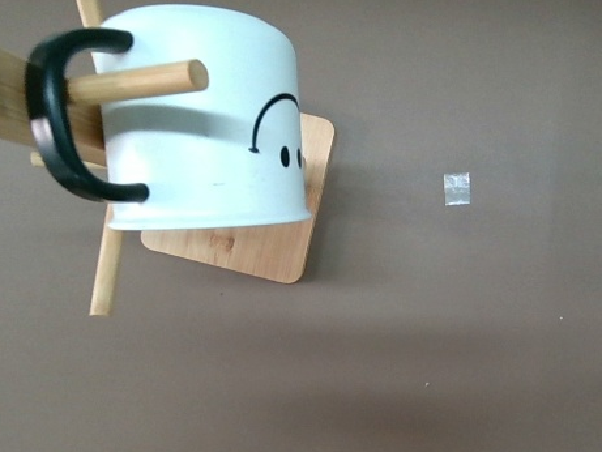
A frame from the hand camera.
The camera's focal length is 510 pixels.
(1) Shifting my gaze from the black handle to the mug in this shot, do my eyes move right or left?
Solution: right
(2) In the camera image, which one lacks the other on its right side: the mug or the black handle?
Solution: the mug
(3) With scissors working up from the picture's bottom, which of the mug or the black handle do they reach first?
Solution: the mug
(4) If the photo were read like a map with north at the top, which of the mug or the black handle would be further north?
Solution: the black handle
